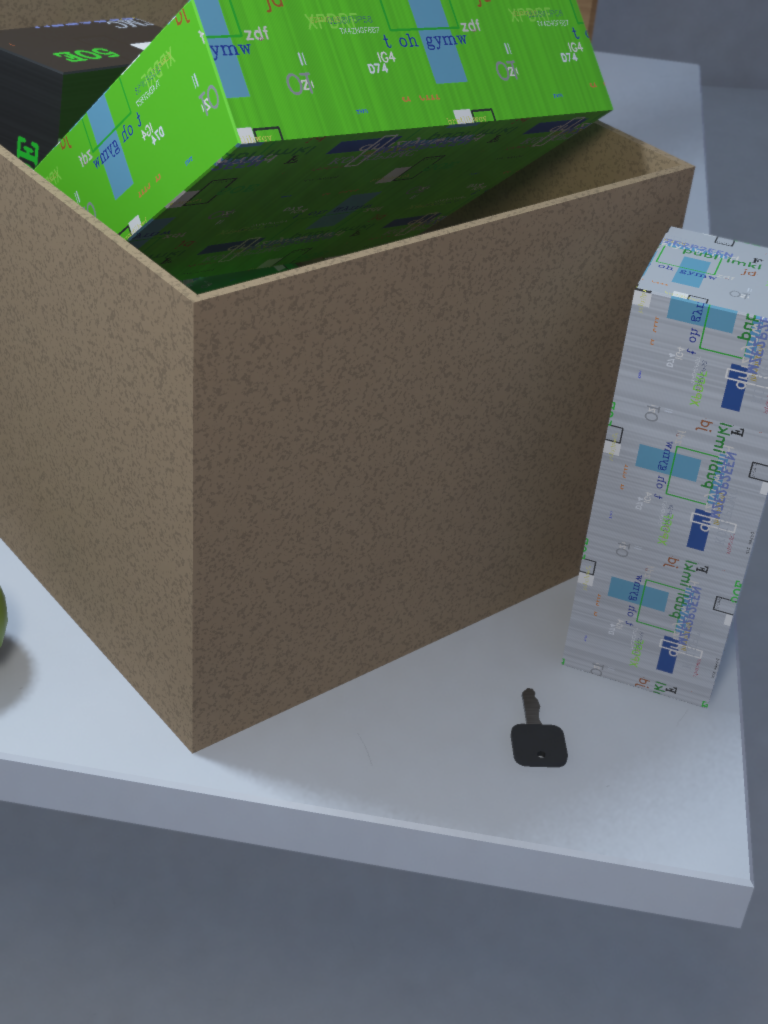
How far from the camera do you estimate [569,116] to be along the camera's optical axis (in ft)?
2.116

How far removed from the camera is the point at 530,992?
156.4 cm

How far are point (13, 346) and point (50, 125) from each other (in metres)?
0.107

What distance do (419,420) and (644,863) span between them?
0.207m

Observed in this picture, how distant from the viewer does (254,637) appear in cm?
62.8

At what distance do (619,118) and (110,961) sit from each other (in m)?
0.994

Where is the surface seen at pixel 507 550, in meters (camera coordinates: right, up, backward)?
(0.060, -0.019, -0.714)

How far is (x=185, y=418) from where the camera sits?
54.6 cm

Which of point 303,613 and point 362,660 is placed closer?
point 303,613

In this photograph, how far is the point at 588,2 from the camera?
165.7cm

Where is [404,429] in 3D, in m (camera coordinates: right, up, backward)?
(0.009, 0.035, -0.620)

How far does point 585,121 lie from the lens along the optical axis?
0.662 metres

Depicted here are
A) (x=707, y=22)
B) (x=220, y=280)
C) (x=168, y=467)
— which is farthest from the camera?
(x=707, y=22)

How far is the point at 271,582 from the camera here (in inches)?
24.27

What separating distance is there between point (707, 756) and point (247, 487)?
249 mm

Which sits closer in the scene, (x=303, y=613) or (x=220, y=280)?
(x=303, y=613)

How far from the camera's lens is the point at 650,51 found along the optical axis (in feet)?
12.835
